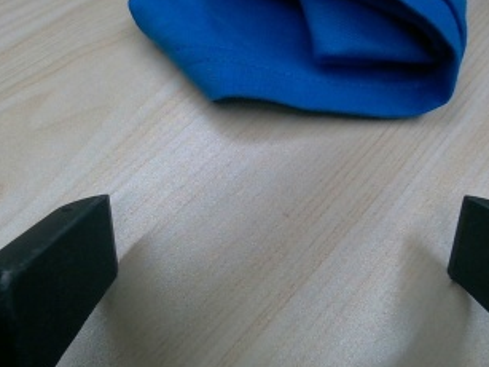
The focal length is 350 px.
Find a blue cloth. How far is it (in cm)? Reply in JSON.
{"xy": [341, 51], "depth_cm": 11.3}
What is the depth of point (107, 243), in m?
0.080
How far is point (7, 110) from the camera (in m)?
0.122
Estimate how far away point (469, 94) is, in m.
0.125
